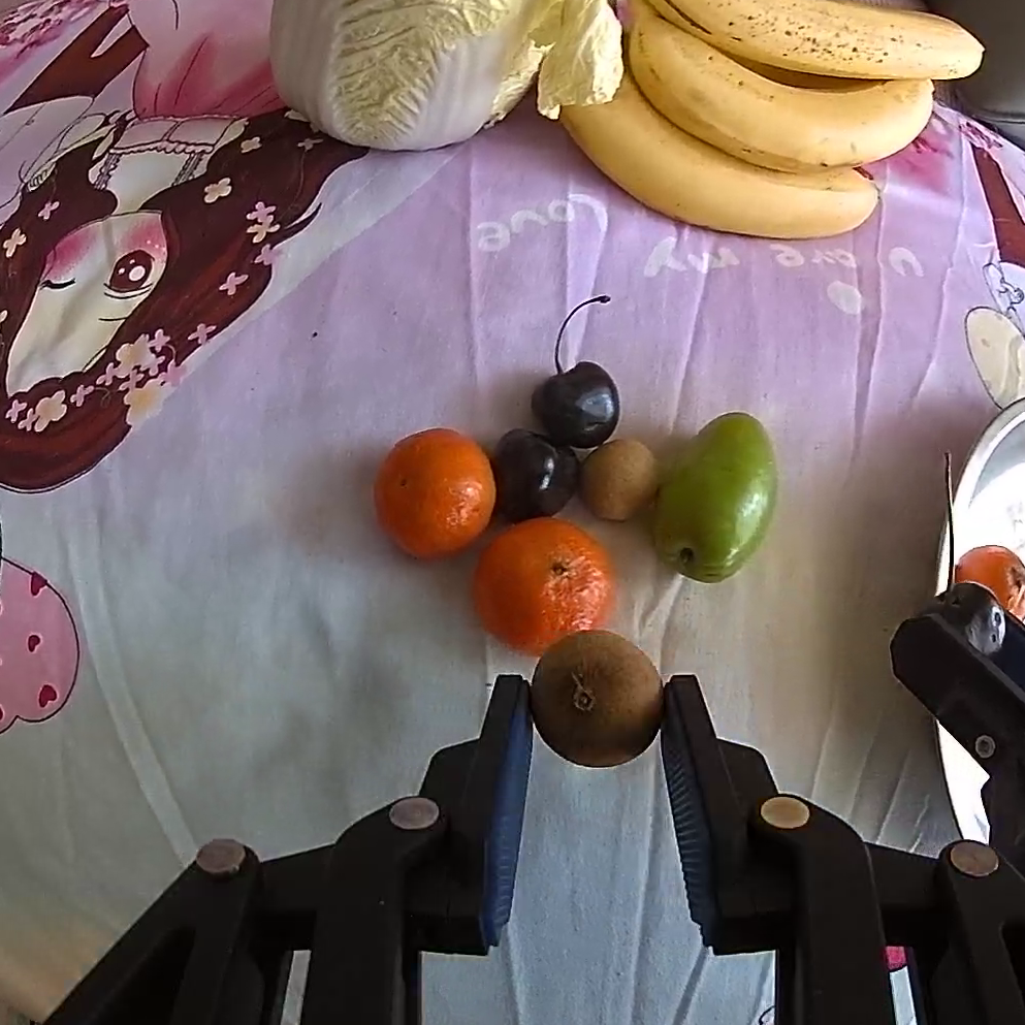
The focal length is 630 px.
### Tell me how far into the scene the brown fruit at (595,692) sits, measured from the camera. A rough figure will do. Answer in a sentence.
It's roughly 111 mm from the lens.

### Between the brown fruit at (595,692) and the green mango at (715,506), how far is it? A rough figure will do. Tell me briefly.
93 mm

### What's the range from the camera to the green mango at (715,506)? A rough figure will do. Tell me briefly.
188 mm, roughly.

